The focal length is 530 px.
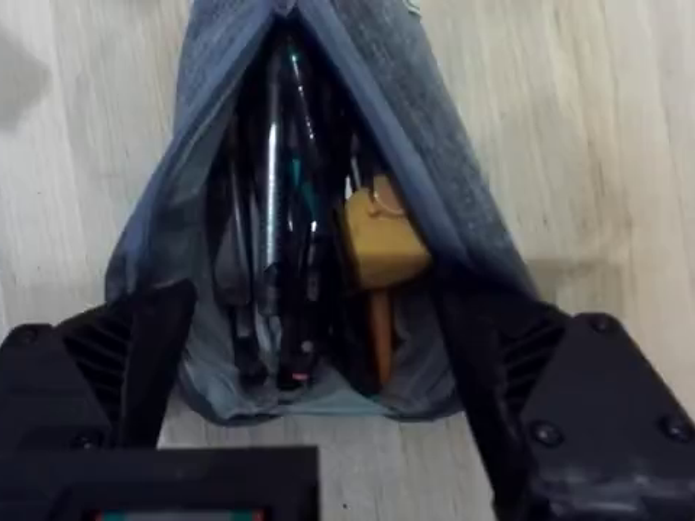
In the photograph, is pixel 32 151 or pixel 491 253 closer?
pixel 491 253

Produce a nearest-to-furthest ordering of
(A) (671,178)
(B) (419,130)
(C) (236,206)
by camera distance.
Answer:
(B) (419,130) < (C) (236,206) < (A) (671,178)

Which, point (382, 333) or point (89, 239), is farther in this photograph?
point (89, 239)

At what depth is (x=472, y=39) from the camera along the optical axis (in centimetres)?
24.4

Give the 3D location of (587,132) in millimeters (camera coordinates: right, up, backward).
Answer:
(107, 57, -244)

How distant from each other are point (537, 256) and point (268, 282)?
12.2 centimetres

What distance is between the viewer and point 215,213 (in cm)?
21.7

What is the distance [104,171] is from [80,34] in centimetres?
6.8

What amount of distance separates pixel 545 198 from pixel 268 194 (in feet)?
0.41

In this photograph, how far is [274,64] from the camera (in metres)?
0.20

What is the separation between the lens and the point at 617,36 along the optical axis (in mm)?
243

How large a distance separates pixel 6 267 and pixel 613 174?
0.945 feet

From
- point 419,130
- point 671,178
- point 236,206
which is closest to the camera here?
point 419,130

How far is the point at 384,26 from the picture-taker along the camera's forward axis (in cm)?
18.7

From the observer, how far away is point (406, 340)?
0.754 feet

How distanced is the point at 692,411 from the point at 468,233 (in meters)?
0.14

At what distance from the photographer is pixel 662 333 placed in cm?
24.6

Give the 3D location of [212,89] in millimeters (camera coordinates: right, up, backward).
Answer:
(-49, 62, -186)

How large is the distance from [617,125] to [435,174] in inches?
4.15

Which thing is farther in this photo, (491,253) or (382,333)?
(382,333)

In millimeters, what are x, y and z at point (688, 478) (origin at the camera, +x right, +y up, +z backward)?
(64, -41, -106)

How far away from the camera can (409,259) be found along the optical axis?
0.705ft

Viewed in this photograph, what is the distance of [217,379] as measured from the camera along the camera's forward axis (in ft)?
0.72
